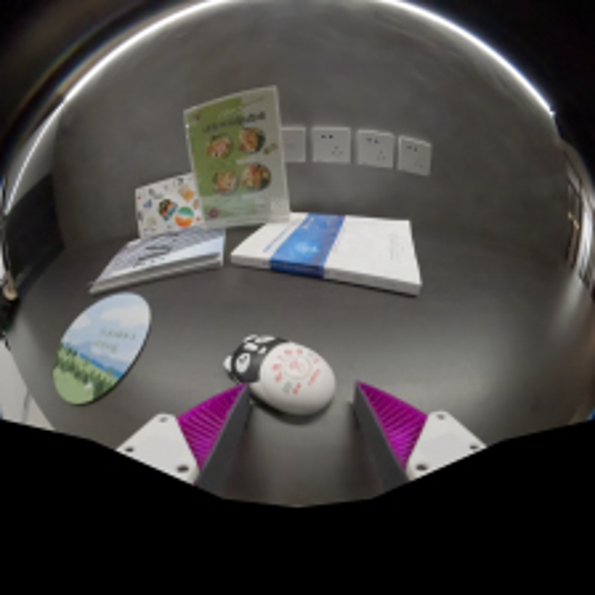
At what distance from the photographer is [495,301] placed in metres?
0.283

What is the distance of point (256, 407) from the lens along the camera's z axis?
182 mm

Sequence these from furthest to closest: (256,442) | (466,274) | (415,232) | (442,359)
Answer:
(415,232) > (466,274) > (442,359) > (256,442)

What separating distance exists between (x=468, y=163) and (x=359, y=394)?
641 mm

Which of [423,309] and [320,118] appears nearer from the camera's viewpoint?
[423,309]

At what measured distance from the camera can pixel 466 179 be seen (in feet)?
1.413

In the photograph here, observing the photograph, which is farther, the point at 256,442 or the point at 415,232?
the point at 415,232

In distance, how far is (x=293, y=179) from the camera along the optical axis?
50.0 centimetres

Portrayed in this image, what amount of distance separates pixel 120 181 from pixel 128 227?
0.533 feet

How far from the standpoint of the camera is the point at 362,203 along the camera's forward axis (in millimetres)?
519

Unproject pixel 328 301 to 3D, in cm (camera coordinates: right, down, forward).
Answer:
(3.9, 0.6, 30.0)

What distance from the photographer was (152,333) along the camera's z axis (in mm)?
255

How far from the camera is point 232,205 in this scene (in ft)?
1.561

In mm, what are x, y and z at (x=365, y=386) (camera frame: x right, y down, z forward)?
(48, 64, 154)

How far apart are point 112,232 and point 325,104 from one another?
0.778 metres

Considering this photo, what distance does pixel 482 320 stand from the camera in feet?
0.827

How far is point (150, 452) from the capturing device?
0.062 m

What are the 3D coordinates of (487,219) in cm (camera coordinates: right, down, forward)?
(56.4, -23.1, 48.1)

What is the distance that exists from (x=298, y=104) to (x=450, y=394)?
0.587 metres

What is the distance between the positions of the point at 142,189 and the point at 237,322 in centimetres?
52.3

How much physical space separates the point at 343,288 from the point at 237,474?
0.264m

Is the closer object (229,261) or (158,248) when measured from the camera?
(229,261)

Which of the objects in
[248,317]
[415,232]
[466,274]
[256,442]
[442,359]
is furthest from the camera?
[415,232]
